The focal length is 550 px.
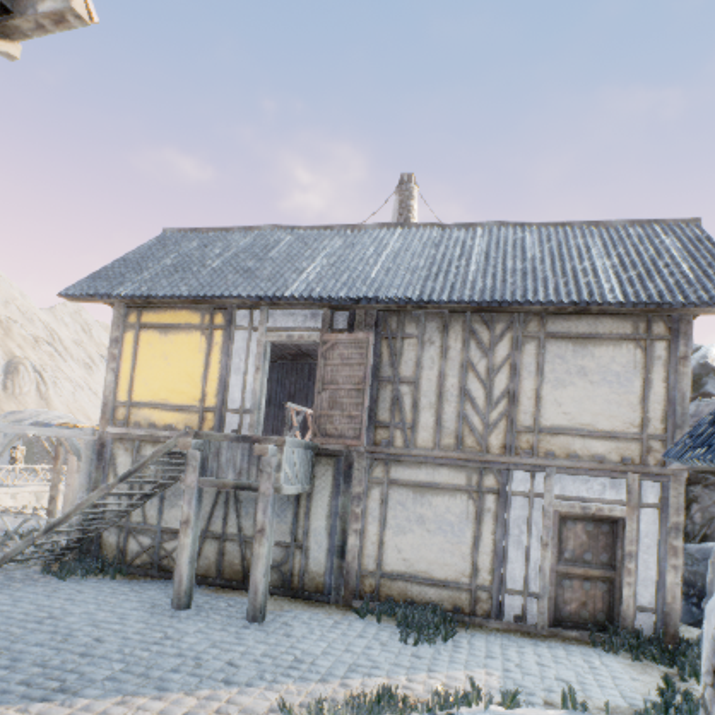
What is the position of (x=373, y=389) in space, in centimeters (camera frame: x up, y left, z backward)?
(-67, -32, -1078)

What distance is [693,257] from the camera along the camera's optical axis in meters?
11.0

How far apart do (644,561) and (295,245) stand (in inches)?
404

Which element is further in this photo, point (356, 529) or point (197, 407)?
point (197, 407)

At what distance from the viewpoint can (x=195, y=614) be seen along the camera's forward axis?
8.62 meters

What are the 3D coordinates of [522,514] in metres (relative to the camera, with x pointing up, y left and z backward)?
(-2.87, -3.01, -9.66)

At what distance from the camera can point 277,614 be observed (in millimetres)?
9004

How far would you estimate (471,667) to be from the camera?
716cm

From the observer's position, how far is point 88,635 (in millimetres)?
7236

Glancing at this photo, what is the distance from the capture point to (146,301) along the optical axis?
39.7 ft

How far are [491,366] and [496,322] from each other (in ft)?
2.84

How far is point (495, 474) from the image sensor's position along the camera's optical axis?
993 centimetres

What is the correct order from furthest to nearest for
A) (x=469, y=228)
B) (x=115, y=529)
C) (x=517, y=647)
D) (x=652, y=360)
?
(x=469, y=228)
(x=115, y=529)
(x=652, y=360)
(x=517, y=647)

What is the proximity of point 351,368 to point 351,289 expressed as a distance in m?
1.53

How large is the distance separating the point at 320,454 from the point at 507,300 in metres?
4.54

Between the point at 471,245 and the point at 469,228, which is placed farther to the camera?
the point at 469,228

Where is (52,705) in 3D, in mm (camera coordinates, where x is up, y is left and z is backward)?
(-3515, 3084, -5132)

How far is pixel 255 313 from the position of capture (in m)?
11.8

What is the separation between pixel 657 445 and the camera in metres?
9.41

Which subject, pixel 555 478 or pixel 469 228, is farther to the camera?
pixel 469 228

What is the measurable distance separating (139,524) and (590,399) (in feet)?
30.8

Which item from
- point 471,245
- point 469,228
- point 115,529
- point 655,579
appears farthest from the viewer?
point 469,228

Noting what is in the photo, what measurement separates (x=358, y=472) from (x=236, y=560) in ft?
10.1
